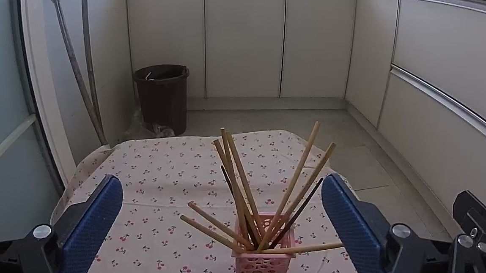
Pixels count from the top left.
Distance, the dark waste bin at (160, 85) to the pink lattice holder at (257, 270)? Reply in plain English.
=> roughly 89.2 centimeters
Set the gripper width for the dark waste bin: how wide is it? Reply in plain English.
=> Close to 21.3 centimeters.
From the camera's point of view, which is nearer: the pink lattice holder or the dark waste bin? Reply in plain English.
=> That would be the pink lattice holder.
